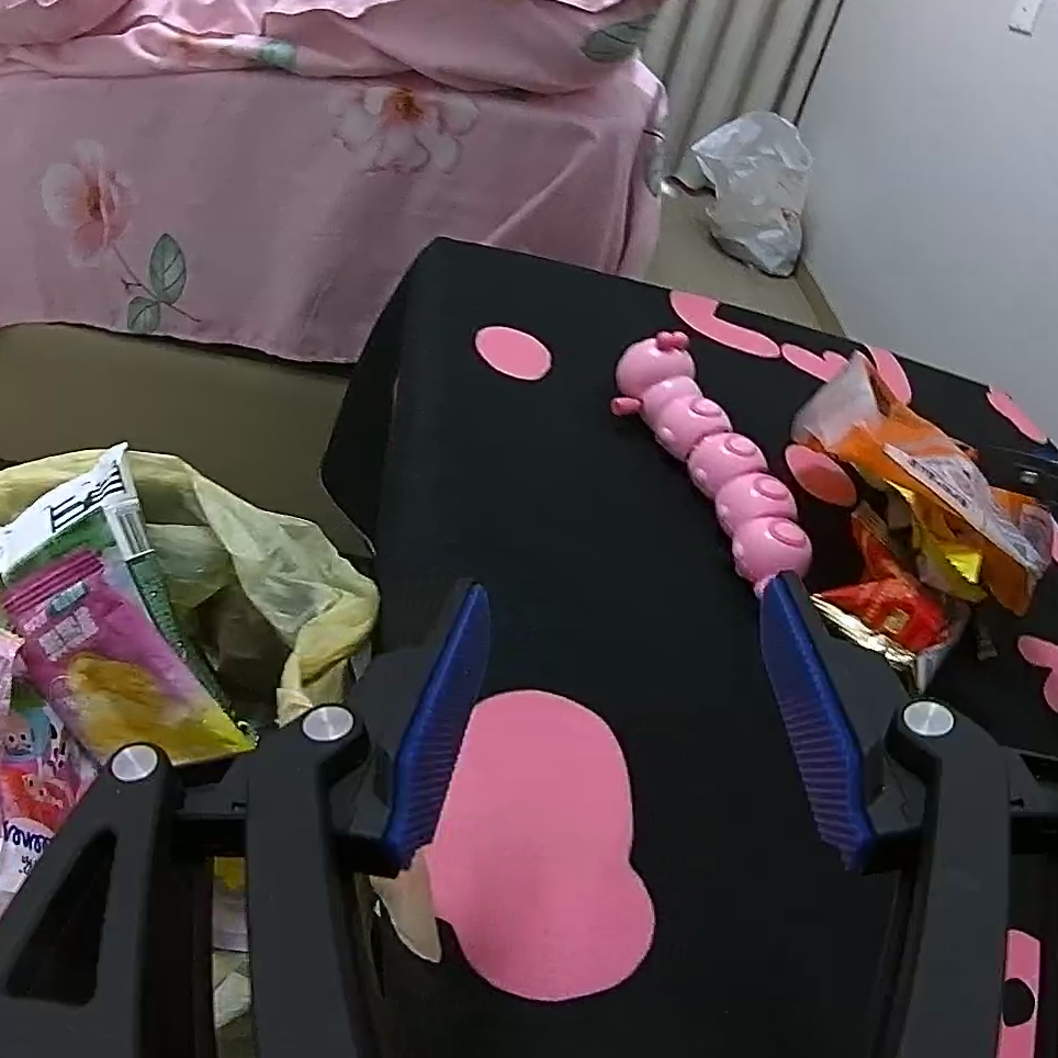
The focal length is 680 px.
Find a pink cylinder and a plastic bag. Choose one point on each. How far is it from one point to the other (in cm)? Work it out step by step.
Pink cylinder: at (722, 457), depth ≈ 28.1 cm
Plastic bag: at (752, 159), depth ≈ 170.1 cm
Offset in the image plane ≈ 81.0 cm
Depth offset = 170.1 − 28.1 = 142.0 cm
Distance = √(offset in the image plane² + depth offset²) = √(81.0² + 142.0²) = 163.5 cm
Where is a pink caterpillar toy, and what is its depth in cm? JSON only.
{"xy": [655, 372], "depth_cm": 30.8}
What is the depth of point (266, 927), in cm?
4.3
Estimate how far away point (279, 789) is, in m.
0.062
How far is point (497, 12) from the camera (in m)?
0.392
